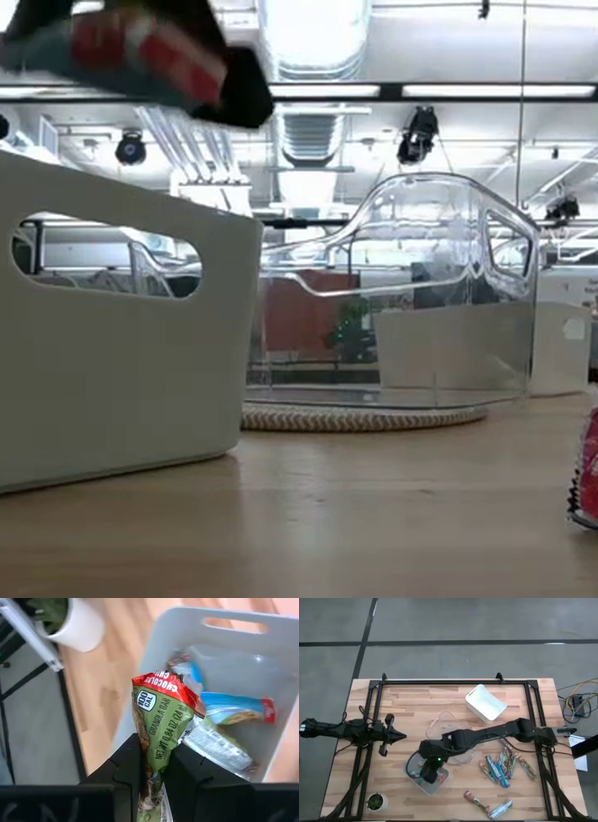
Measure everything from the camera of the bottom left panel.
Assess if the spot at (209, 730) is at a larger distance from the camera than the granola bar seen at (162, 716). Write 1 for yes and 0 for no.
1

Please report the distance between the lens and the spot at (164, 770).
~8.8 centimeters

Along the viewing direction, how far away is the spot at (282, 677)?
~21.6 centimeters

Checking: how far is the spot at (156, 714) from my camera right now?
~8.7 centimeters

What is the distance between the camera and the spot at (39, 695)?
~166.0 centimeters

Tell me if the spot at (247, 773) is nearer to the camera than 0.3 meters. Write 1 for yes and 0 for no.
1

